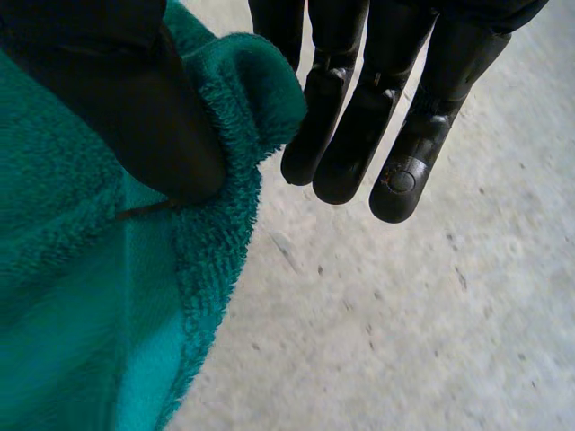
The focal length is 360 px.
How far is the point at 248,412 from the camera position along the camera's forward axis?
0.493m

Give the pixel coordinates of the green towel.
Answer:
(80, 269)

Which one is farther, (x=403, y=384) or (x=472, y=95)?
(x=472, y=95)

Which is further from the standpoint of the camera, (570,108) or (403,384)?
(570,108)

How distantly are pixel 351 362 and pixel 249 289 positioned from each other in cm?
19.6

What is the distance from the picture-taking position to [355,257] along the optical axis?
58.7 centimetres

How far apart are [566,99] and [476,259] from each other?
47.6 centimetres

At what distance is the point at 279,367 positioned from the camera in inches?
20.37

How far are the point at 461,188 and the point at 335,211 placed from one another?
0.267m

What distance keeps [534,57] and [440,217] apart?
0.490 metres

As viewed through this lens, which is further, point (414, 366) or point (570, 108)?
point (570, 108)

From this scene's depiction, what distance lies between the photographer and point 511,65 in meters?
0.782

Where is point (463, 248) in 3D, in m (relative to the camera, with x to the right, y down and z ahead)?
(0.326, 0.065, 0.643)

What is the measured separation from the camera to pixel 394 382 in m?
0.555

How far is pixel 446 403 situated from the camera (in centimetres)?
56.9

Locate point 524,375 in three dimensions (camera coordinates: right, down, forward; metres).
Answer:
(0.421, 0.287, 0.616)

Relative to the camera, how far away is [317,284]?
0.560 metres

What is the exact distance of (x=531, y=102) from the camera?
771 millimetres
